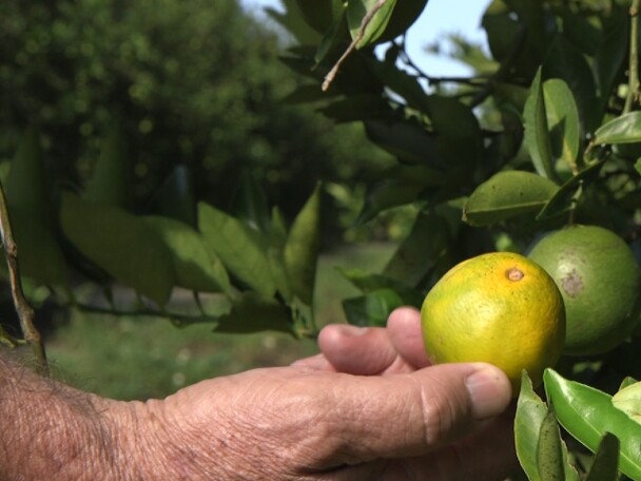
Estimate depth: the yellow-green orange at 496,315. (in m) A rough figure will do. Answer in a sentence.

From the lens, the yellow-green orange at 496,315 is about 0.73 m away.

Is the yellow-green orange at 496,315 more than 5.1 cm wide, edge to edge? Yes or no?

Yes

